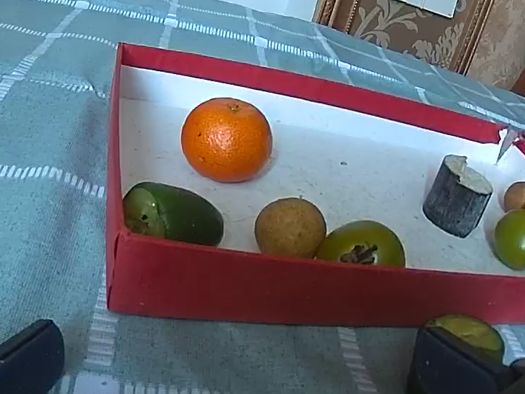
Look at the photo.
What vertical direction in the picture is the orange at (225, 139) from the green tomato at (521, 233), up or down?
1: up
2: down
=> 1
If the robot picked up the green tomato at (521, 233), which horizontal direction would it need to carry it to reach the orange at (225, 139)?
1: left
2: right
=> 1
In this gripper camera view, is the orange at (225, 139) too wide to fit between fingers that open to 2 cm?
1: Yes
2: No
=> 1
